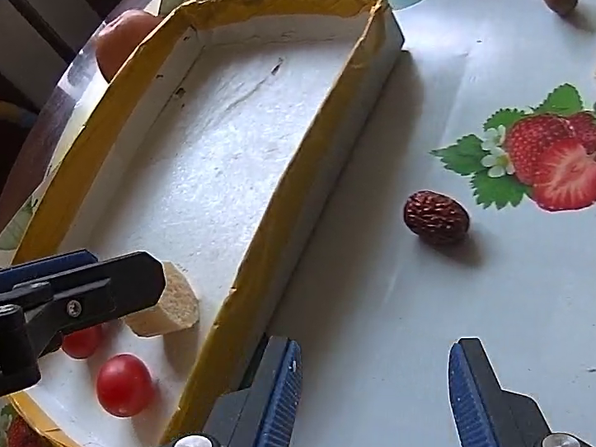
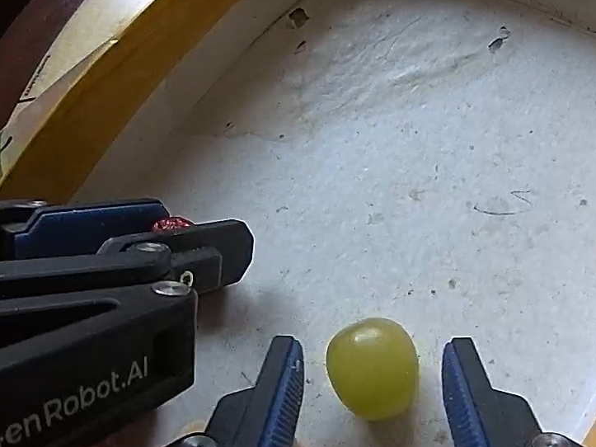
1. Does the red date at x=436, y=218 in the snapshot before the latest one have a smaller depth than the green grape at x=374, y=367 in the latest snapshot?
no
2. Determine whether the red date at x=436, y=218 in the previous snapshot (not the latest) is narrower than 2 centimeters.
no
